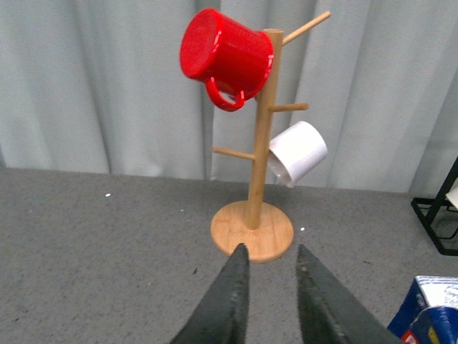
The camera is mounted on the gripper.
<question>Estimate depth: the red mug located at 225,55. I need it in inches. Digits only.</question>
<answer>11.5</answer>
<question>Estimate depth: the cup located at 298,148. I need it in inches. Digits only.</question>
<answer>16.4</answer>
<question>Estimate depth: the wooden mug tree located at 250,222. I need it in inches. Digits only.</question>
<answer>19.2</answer>
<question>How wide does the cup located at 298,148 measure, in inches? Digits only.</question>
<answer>2.5</answer>
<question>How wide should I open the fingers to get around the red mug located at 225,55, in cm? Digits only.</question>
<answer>9.3</answer>
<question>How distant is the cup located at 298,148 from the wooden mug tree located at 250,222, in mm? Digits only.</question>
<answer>138</answer>
